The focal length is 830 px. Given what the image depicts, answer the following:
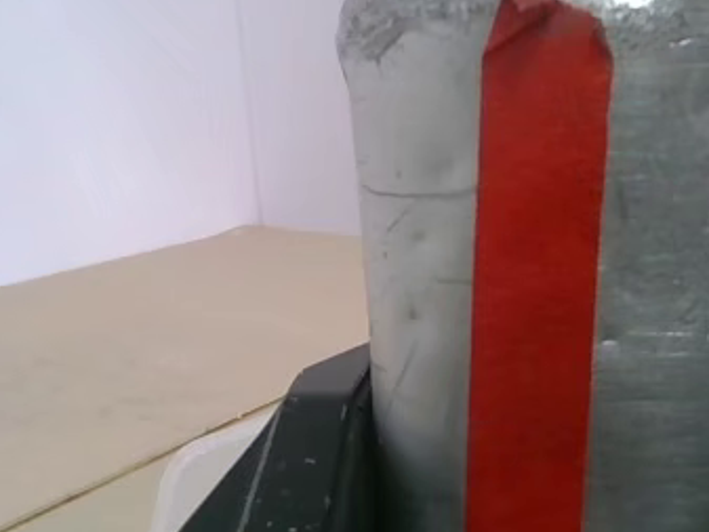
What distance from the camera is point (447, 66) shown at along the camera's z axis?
6.4 centimetres

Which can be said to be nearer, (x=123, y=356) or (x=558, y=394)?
(x=558, y=394)

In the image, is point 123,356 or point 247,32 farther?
point 247,32

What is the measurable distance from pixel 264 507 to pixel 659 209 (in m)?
0.038

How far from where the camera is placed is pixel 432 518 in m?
0.070

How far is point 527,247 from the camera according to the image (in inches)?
2.42

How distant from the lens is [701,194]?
0.060 meters

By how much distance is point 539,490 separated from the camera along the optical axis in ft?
0.208

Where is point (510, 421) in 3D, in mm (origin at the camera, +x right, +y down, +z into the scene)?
(12, 12, 63)

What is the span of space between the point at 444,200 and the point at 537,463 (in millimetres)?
22

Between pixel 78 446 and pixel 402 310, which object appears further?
pixel 78 446

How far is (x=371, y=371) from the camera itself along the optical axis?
0.267 ft

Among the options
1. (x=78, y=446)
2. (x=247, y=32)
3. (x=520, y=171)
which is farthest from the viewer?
(x=247, y=32)

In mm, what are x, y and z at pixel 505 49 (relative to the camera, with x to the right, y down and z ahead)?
(11, -16, 62)

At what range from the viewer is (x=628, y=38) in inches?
2.34

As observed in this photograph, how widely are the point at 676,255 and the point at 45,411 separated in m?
0.415

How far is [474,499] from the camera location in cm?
6.5

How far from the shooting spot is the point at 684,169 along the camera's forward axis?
0.060m

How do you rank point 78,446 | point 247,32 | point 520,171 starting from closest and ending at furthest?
point 520,171, point 78,446, point 247,32

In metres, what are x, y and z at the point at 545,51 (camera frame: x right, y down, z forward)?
(0.014, -0.016, 0.060)

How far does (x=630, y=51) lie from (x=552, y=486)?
1.32 inches
